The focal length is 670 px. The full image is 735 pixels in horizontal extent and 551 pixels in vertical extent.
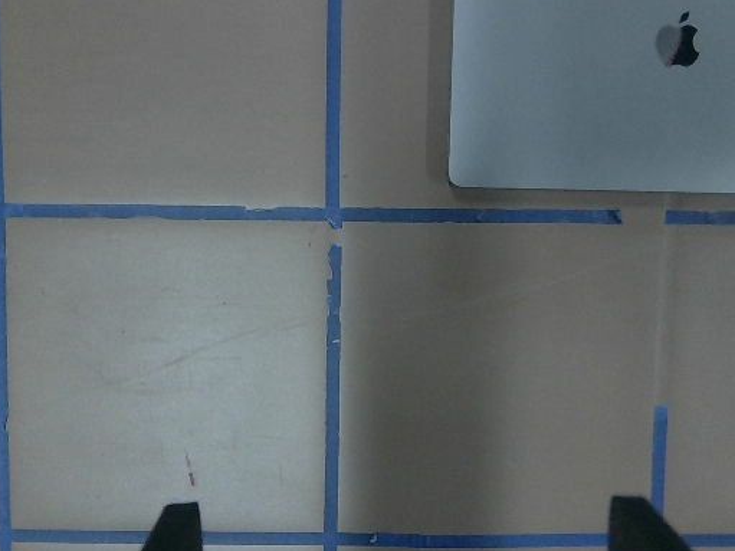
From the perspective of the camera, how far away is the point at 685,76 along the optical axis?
0.466m

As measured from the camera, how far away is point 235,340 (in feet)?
1.575

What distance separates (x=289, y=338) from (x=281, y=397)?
0.044m

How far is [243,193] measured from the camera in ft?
1.550

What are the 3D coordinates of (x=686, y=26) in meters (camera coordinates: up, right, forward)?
(0.171, 0.219, 0.464)

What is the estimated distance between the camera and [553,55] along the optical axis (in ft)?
1.520

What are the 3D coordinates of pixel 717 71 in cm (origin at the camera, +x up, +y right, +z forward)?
(14.1, 24.1, 46.7)

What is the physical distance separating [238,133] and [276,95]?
3.8 centimetres

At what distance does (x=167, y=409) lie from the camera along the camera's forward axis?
482 mm

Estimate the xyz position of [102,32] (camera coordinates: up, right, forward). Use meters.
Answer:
(0.170, -0.185, 0.461)

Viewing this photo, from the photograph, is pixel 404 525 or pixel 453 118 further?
pixel 404 525

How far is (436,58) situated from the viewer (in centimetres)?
46.9

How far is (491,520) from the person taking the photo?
49.6 cm

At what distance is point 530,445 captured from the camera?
492mm

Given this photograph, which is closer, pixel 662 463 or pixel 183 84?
pixel 183 84

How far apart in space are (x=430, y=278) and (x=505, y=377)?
91 millimetres

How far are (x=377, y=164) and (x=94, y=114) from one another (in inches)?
7.99

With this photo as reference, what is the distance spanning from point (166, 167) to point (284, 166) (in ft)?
0.274

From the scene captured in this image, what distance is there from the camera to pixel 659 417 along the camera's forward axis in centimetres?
49.4

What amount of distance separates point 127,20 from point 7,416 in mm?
297
